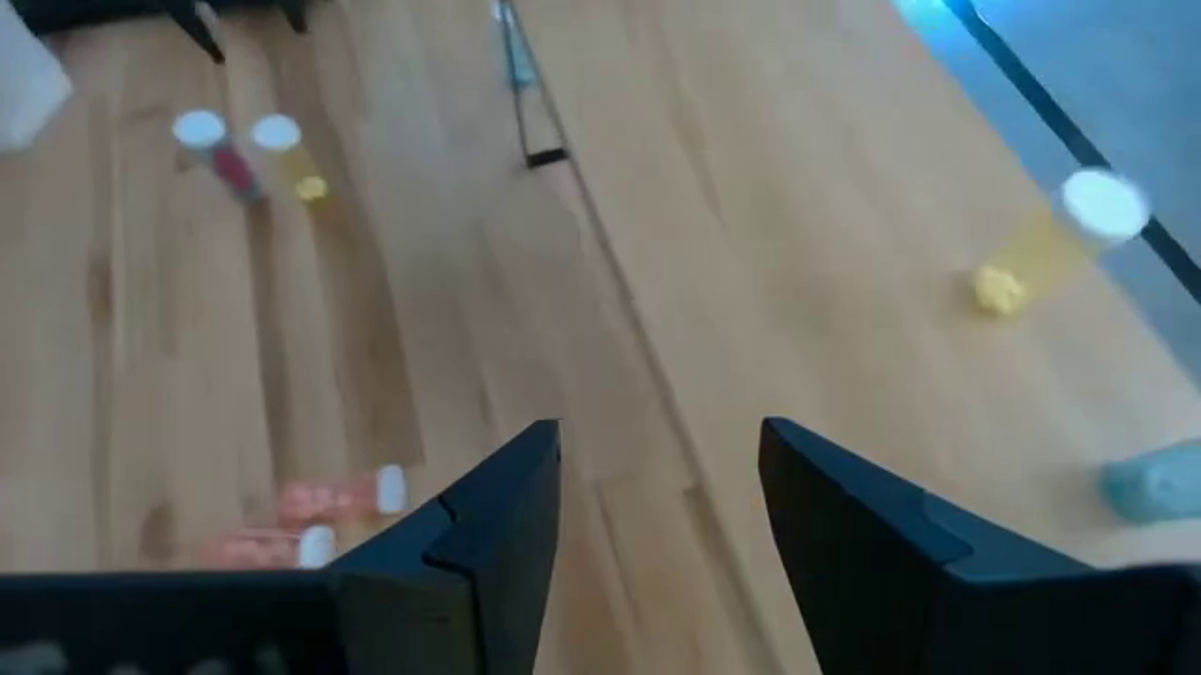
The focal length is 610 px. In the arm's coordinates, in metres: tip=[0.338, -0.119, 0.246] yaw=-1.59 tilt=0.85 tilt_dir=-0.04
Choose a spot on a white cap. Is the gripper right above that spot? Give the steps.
White cap: at (1108, 205)
Going straight down, the gripper lands at: (624, 588)
Error right in the image ≈ 0.148 m
Error up in the image ≈ 0.093 m
Image right, in the arm's axes = (cos(yaw), sin(yaw)) = (cos(-1.59), sin(-1.59)) = (-0.019, -1.000)
Image up, in the arm's axes = (-sin(yaw), cos(yaw)) = (1.000, -0.019)
Move = error right × image right + error up × image up = 0.148 × (-0.019, -1.000) + 0.093 × (1.000, -0.019) = (0.090, -0.150) m
New position = tip + move = (0.338, -0.119) + (0.090, -0.150) = (0.428, -0.269) m
Length of the move = √(0.090² + (-0.150)²) = 0.175 m
Lined up (within 0.02 m)? 0.175 ≥ 0.02, so no
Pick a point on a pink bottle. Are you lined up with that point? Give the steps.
Pink bottle: at (372, 495)
Going straight down, the gripper lands at: (624, 588)
Error right in the image ≈ -0.146 m
Error up in the image ≈ 0.049 m
Image right, in the arm's axes = (cos(yaw), sin(yaw)) = (cos(-1.59), sin(-1.59)) = (-0.019, -1.000)
Image up, in the arm's axes = (-sin(yaw), cos(yaw)) = (1.000, -0.019)
Move = error right × image right + error up × image up = -0.146 × (-0.019, -1.000) + 0.049 × (1.000, -0.019) = (0.052, 0.145) m
New position = tip + move = (0.338, -0.119) + (0.052, 0.145) = (0.390, 0.026) m
Length of the move = √(0.052² + 0.145²) = 0.154 m
Lined up (within 0.02 m)? 0.154 ≥ 0.02, so no
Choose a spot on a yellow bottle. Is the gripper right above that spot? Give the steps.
Yellow bottle: at (1057, 242)
Going straight down, the gripper lands at: (624, 588)
Error right in the image ≈ 0.143 m
Error up in the image ≈ 0.091 m
Image right, in the arm's axes = (cos(yaw), sin(yaw)) = (cos(-1.59), sin(-1.59)) = (-0.019, -1.000)
Image up, in the arm's axes = (-sin(yaw), cos(yaw)) = (1.000, -0.019)
Move = error right × image right + error up × image up = 0.143 × (-0.019, -1.000) + 0.091 × (1.000, -0.019) = (0.088, -0.145) m
New position = tip + move = (0.338, -0.119) + (0.088, -0.145) = (0.426, -0.264) m
Length of the move = √(0.088² + (-0.145)²) = 0.170 m
Lined up (within 0.02 m)? 0.170 ≥ 0.02, so no
